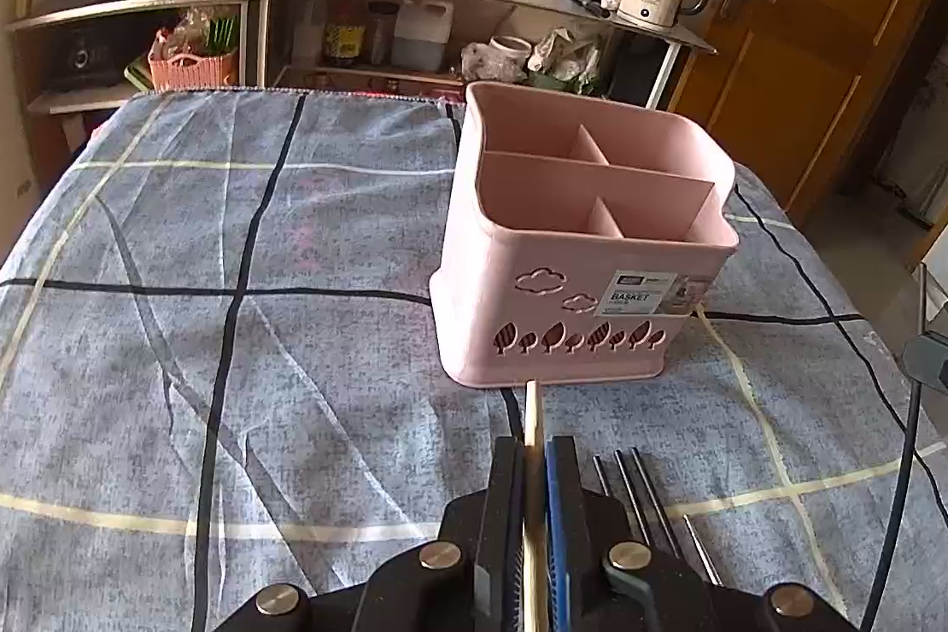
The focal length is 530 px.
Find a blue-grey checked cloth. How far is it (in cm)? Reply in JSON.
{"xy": [203, 368], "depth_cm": 24.6}
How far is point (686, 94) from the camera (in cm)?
140.0
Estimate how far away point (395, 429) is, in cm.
26.0
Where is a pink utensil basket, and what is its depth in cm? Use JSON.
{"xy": [583, 240], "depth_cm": 23.7}
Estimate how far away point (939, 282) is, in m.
2.247
